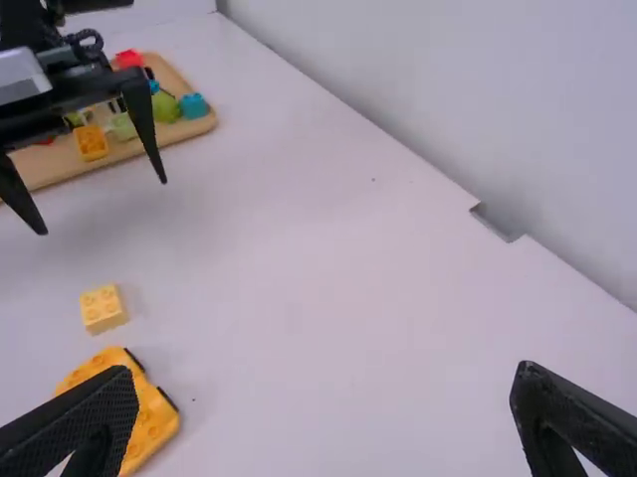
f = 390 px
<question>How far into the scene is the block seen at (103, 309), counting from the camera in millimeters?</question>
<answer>345</answer>
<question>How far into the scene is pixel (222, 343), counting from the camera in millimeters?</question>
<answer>352</answer>
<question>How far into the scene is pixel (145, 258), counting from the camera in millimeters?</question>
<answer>407</answer>
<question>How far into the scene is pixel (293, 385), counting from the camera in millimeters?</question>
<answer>332</answer>
